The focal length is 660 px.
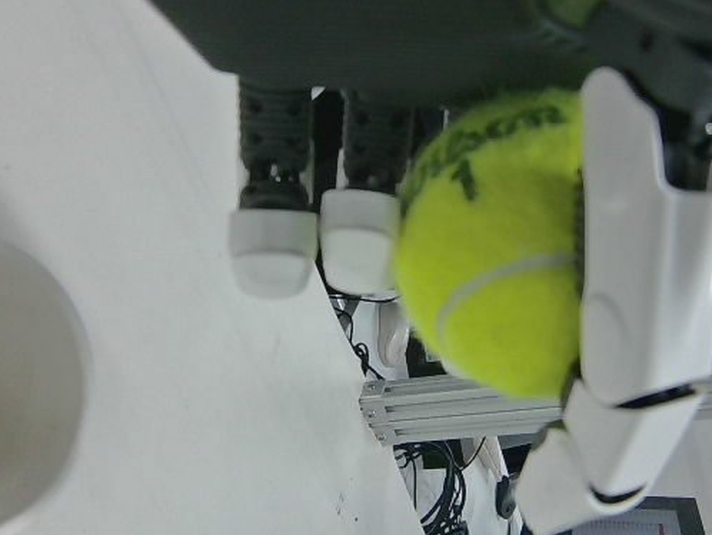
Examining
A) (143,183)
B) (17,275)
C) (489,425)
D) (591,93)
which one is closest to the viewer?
(591,93)

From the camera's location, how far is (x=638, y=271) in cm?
8.8

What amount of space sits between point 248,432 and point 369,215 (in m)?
0.37

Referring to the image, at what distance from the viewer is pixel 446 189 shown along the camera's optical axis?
123 mm

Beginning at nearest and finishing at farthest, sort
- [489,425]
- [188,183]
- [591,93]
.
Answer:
1. [591,93]
2. [188,183]
3. [489,425]

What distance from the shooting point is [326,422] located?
0.60 metres

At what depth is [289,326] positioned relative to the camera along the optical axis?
0.57m

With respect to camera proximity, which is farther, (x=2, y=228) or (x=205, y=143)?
(x=205, y=143)

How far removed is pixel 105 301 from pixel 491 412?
0.39 metres

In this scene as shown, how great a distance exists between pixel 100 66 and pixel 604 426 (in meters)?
0.39

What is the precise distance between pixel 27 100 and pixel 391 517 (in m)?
0.54

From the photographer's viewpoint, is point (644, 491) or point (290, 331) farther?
point (290, 331)

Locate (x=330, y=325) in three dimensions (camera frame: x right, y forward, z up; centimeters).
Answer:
(-2.4, 64.1, -5.6)

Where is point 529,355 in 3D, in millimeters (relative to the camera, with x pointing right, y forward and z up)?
(33, 122, -16)

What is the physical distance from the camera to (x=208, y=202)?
1.602 ft

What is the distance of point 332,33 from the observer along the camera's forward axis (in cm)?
9.4

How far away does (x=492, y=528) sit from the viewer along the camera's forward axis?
1440mm

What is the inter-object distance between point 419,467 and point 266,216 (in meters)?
0.84

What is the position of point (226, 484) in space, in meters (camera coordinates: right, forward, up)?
(-0.088, 0.456, -0.148)

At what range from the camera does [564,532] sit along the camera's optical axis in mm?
1179

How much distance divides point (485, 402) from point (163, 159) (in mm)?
368

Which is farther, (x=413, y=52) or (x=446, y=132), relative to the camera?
(x=446, y=132)

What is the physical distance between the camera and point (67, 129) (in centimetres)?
37.6
